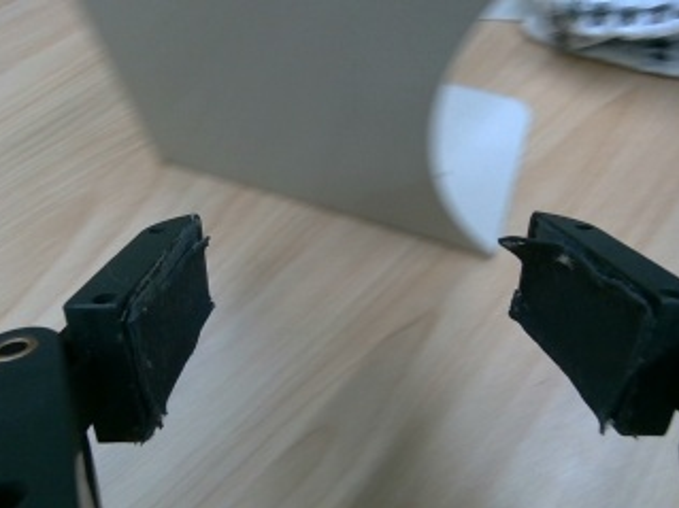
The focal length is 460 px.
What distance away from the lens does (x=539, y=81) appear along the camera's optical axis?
208 millimetres

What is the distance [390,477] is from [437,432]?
1.8cm

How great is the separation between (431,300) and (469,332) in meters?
0.016

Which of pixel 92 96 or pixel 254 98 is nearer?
pixel 254 98

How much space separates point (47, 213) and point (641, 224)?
0.728 ft

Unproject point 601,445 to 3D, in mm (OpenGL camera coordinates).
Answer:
(73, -54, -129)

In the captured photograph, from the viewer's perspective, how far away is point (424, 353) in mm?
144

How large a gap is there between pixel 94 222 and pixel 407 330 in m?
0.123

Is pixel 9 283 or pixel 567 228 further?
pixel 9 283

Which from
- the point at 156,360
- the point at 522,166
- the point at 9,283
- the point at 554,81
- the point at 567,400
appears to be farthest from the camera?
the point at 554,81

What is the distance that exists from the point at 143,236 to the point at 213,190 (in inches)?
3.55

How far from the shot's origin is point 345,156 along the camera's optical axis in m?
0.147

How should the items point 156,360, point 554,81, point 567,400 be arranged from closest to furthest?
point 156,360 < point 567,400 < point 554,81

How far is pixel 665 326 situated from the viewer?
0.231 ft

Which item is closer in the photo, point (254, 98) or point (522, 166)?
point (254, 98)

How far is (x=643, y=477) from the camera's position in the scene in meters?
0.125

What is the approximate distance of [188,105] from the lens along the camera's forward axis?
0.154 meters

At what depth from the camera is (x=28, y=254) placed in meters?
0.165

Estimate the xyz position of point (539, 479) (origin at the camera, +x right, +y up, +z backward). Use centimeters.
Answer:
(5.4, -6.1, -12.5)

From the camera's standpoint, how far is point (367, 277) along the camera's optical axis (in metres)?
0.158

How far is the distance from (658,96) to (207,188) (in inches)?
7.74

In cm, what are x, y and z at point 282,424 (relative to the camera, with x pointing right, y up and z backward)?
(-1.7, -5.0, -13.4)

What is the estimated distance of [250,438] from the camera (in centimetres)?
13.2
